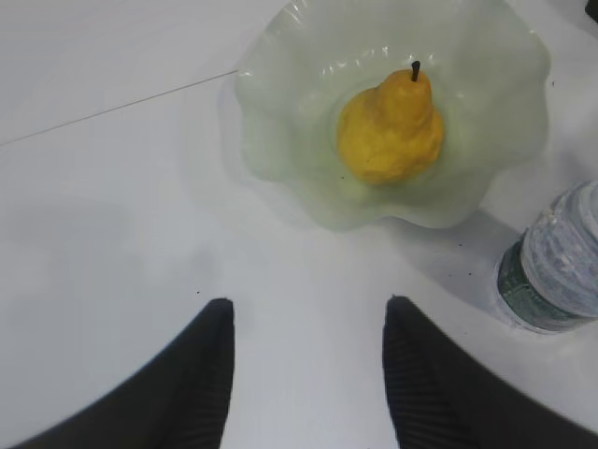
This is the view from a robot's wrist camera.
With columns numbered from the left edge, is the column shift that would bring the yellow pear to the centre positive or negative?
Negative.
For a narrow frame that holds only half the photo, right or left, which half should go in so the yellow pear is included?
Right.
